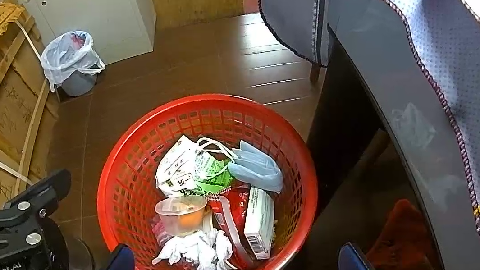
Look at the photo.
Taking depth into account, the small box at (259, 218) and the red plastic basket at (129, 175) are 14.5 cm apart.
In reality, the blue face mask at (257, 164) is 3.9 cm wide.
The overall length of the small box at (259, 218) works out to 7.3 cm.
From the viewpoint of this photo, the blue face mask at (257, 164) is 29.9 cm away.
